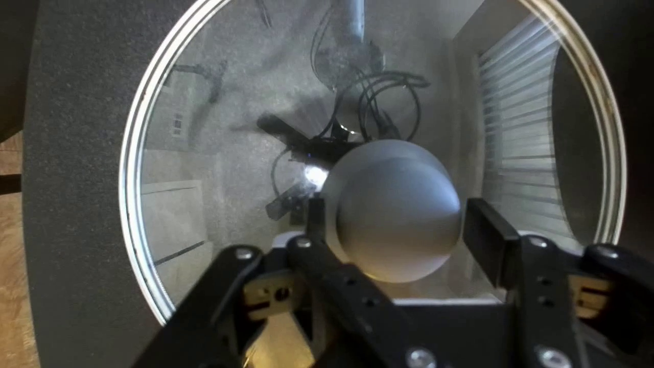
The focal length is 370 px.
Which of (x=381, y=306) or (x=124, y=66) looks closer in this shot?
(x=381, y=306)

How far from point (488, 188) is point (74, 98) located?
227mm

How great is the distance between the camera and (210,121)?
7.73 inches

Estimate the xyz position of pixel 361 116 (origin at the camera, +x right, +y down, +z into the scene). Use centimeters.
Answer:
(1.7, -3.7, 20.2)

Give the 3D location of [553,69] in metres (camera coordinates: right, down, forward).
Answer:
(0.118, -0.061, 0.197)

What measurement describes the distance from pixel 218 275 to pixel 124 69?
14.7 centimetres

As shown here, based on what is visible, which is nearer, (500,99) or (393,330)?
(393,330)

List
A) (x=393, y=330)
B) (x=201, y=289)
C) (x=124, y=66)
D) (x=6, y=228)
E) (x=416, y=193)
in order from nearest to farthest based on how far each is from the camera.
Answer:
(x=393, y=330) → (x=201, y=289) → (x=416, y=193) → (x=124, y=66) → (x=6, y=228)

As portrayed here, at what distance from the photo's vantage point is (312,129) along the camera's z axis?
201mm

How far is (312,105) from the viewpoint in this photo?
7.88 inches

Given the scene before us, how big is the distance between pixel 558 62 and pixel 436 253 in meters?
0.127

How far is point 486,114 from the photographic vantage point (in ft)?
0.664

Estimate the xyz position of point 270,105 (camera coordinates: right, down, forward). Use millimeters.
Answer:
(-31, -43, 199)

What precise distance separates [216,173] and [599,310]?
0.573ft

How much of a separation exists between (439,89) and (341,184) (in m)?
0.085

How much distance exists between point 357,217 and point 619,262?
0.086m

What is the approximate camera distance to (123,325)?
0.217m

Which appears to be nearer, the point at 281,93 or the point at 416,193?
the point at 416,193

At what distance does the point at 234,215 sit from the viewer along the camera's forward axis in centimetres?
20.8

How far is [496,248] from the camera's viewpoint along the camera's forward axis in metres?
0.135

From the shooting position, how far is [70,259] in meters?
0.209

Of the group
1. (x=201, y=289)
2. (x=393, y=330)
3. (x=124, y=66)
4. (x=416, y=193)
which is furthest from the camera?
(x=124, y=66)

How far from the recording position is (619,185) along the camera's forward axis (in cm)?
20.3
